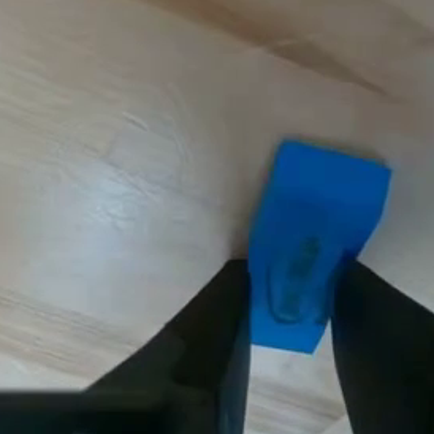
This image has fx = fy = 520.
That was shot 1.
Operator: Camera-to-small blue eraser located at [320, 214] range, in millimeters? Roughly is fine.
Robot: about 91mm
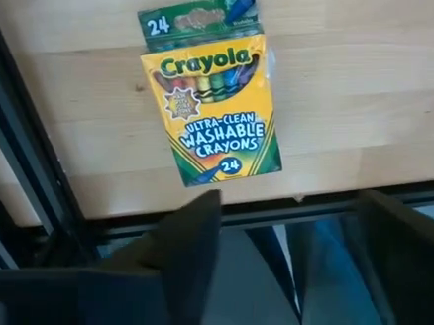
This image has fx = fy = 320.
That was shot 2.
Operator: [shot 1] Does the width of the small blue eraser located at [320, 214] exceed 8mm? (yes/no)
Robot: yes
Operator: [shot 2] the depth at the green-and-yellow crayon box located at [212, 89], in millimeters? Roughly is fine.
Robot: about 189mm
